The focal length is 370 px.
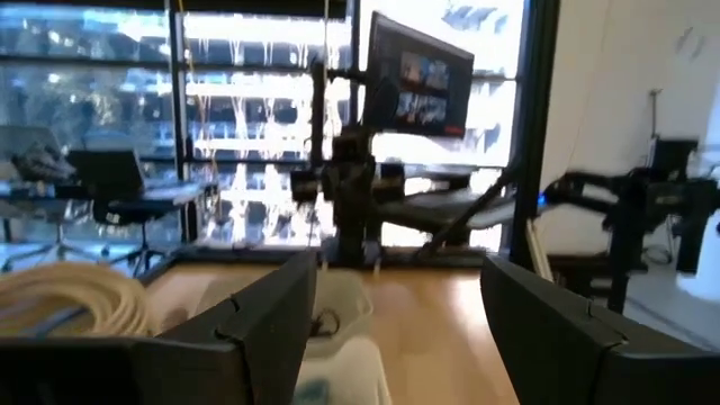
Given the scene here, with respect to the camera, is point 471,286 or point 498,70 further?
point 498,70

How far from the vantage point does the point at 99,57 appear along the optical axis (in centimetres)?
308.8

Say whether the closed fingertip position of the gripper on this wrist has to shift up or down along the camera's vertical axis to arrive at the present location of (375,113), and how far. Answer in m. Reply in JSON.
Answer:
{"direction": "up", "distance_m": 0.311}

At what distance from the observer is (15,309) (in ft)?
1.187

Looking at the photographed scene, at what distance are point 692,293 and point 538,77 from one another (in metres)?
3.149

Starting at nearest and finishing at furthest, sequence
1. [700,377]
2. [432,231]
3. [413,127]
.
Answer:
[700,377] → [432,231] → [413,127]

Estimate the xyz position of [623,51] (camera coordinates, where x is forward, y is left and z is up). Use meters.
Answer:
(2.806, -2.029, 1.209)

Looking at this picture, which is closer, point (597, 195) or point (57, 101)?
point (597, 195)

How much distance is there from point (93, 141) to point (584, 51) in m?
4.012

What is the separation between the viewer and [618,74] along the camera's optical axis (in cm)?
284.8

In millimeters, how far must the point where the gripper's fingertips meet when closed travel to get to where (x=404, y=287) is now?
586

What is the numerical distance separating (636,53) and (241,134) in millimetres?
3294

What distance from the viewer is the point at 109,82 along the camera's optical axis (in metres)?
3.131

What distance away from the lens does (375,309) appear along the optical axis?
0.585 meters

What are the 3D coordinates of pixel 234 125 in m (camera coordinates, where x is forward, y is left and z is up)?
(3.241, 1.150, 0.722)

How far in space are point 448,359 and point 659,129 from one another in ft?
11.319

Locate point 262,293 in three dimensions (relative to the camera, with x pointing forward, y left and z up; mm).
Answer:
(77, 21, -18)

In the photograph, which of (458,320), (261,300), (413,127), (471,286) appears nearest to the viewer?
(261,300)

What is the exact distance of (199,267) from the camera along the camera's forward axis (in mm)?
747

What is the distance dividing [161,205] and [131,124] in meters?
1.827

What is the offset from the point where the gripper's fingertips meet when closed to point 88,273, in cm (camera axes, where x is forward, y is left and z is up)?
(27.6, 30.5, -5.3)

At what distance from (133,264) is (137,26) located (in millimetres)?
2001

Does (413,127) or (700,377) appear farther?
(413,127)

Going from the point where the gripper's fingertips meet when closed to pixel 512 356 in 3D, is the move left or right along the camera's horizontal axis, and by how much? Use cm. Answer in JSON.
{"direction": "right", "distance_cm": 2.6}

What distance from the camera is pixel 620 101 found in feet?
9.500

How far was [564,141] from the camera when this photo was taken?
116.09 inches

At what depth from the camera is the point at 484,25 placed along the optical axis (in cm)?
296.7
